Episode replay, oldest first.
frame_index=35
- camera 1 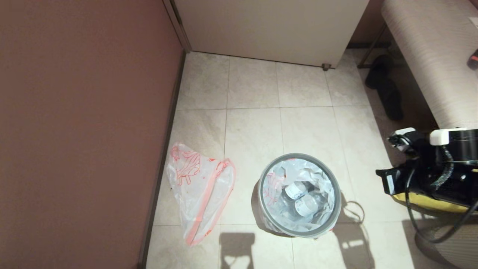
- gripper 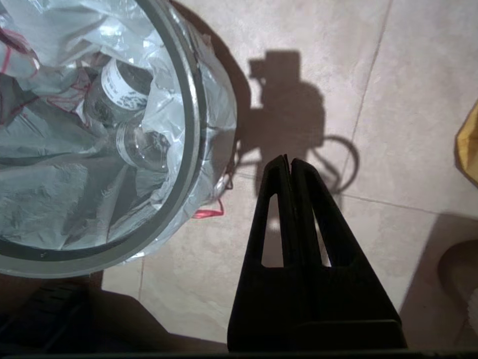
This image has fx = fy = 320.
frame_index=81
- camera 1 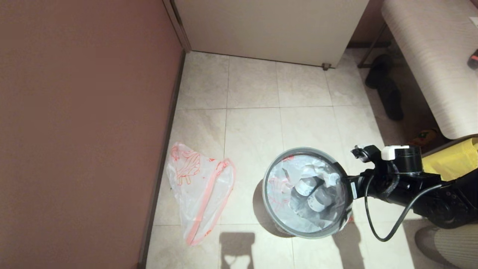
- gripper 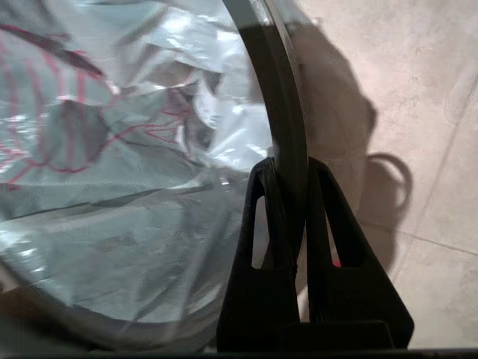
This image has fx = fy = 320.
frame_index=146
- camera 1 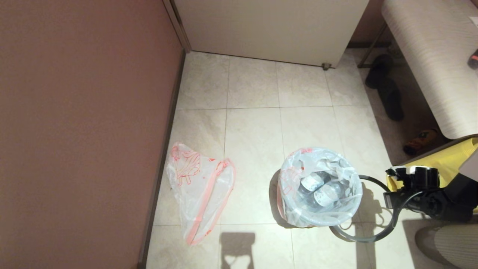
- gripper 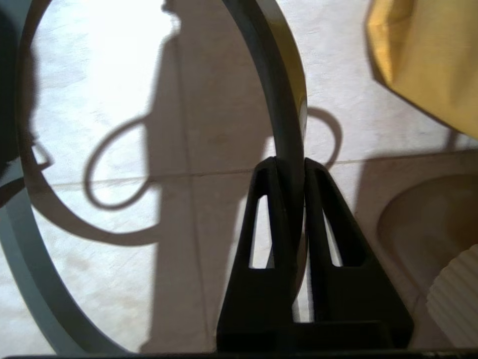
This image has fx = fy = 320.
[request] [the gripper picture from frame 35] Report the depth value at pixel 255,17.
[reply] ~0.46 meters
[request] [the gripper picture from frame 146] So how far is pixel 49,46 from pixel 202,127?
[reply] ~0.13 meters
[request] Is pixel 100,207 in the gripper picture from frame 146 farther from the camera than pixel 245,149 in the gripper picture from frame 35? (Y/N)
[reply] N
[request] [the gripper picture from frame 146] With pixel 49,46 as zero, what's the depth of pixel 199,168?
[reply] ~0.06 meters
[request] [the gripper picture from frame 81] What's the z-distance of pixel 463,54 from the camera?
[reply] ~0.35 meters
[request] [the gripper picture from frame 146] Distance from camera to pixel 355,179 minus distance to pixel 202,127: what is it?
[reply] ~0.06 meters
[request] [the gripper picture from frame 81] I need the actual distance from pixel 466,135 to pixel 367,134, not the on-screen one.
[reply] ~0.12 meters
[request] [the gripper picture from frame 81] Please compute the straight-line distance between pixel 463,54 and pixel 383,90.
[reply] ~0.10 meters
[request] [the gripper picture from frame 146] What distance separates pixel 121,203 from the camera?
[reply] ~0.31 meters
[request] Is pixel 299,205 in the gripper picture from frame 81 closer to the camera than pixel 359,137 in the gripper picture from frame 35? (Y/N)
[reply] Y
